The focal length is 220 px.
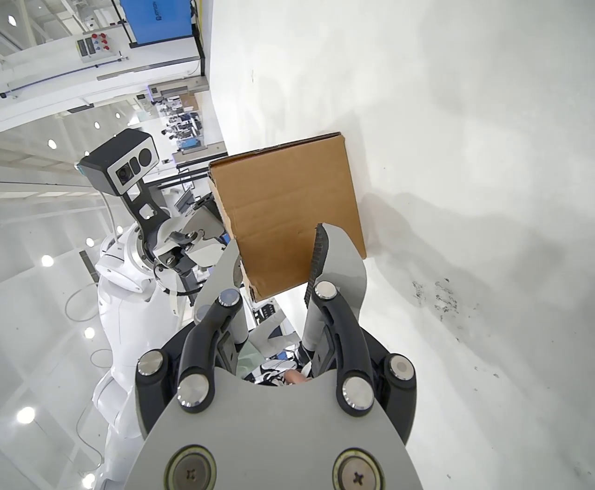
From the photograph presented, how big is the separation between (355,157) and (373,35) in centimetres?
5.6

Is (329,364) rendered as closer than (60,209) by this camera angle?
Yes

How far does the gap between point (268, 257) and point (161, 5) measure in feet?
13.096

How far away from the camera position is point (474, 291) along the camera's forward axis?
0.081m

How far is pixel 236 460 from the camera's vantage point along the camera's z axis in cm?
4.7

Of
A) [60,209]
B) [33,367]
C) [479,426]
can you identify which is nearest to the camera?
[479,426]

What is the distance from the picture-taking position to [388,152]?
0.100m

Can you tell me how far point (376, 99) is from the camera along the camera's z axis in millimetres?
96

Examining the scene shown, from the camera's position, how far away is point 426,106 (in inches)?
2.94

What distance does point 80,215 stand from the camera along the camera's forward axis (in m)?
4.731

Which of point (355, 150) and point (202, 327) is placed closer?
point (202, 327)

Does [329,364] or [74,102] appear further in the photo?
[74,102]

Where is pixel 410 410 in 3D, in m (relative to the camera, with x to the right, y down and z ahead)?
(0.039, 0.049, 0.061)

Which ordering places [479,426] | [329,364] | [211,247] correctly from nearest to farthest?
[329,364] → [479,426] → [211,247]

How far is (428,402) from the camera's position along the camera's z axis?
5.23 inches

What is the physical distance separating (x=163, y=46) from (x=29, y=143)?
284.7 cm

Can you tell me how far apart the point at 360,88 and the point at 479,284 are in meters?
0.101

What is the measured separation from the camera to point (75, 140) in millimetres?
4594

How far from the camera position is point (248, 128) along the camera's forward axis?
1.089 ft

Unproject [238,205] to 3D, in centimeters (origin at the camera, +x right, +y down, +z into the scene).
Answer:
(-2.1, -2.0, 11.9)

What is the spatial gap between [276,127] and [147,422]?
24.0cm

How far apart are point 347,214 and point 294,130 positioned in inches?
4.07

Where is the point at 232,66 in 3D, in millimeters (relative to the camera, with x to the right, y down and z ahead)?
(-59, -240, 292)
